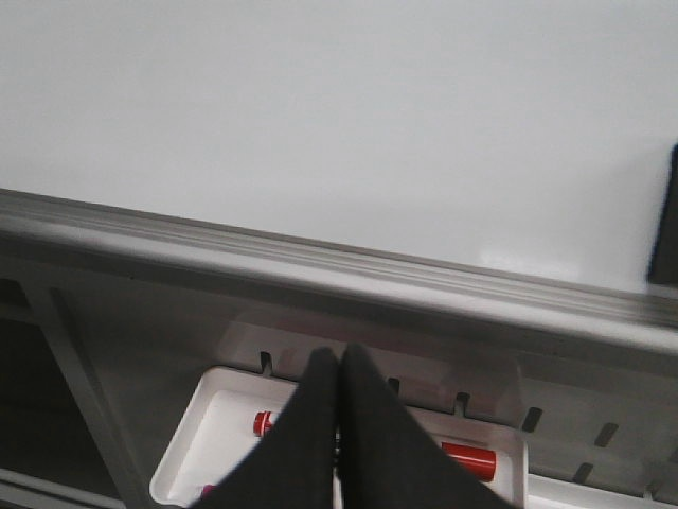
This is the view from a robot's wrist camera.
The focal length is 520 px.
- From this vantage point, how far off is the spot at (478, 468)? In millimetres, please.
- About 316 millimetres
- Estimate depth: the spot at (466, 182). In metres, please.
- About 0.213 metres
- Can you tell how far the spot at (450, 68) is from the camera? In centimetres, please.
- About 21.8 centimetres
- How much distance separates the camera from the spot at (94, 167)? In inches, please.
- About 9.2 inches
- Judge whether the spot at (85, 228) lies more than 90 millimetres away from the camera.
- Yes
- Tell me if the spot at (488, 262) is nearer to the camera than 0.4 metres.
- Yes
